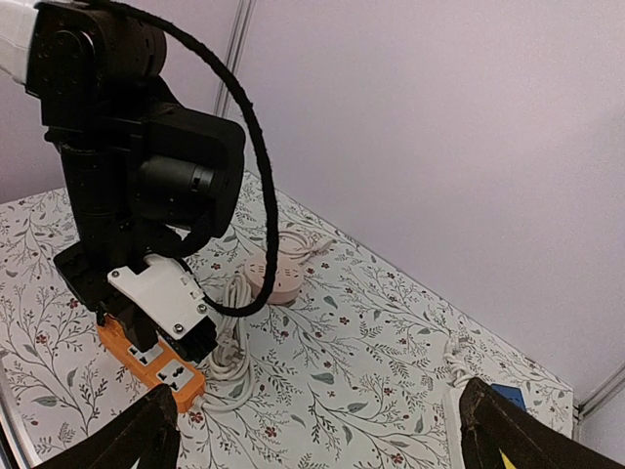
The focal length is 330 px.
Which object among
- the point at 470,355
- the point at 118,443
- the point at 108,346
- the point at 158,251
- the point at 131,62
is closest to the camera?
the point at 118,443

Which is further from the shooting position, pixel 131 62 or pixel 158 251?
pixel 158 251

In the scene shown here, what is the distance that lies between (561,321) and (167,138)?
2.289ft

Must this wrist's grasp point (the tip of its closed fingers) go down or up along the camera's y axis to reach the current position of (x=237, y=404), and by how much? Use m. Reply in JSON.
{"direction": "down", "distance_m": 0.151}

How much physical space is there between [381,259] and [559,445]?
2.240 ft

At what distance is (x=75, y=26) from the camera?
0.389 ft

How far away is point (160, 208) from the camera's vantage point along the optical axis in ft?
0.576

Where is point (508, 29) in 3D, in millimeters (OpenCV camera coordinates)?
(342, -356, 441)

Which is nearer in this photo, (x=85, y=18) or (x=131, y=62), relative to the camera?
(x=85, y=18)

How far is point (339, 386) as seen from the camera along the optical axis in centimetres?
42.1

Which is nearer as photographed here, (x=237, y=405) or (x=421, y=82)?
(x=237, y=405)

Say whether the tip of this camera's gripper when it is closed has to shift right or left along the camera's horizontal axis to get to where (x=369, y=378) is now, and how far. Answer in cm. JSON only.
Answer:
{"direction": "right", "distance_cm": 7.9}

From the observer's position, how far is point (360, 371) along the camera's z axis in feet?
1.487

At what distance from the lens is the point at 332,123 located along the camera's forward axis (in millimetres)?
714

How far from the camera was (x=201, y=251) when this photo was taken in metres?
0.575

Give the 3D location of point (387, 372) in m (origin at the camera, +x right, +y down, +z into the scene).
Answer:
(0.110, 0.210, 0.462)

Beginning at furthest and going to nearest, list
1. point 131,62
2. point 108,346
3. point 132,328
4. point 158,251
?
point 108,346, point 132,328, point 158,251, point 131,62

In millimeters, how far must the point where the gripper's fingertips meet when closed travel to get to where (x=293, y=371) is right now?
357

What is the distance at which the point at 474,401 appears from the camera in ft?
0.271

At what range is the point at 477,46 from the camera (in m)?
0.486

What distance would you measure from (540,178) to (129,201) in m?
0.598

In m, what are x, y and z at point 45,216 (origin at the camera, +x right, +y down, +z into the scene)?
(-0.523, -0.031, 0.503)

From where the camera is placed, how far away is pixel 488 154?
0.534 meters

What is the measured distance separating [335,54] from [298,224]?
39.2cm

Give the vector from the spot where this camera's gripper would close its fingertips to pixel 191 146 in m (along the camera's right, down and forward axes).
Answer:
(-0.066, -0.099, 0.073)

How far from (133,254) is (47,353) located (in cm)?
25.6

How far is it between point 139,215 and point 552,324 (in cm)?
69.5
